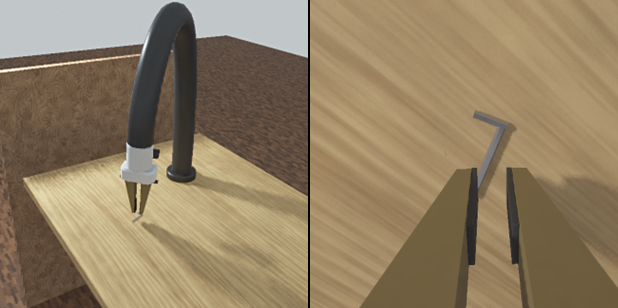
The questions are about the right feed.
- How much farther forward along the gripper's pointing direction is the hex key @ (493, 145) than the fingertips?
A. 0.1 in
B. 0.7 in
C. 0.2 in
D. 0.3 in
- B
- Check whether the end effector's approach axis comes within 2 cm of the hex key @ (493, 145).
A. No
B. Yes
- B
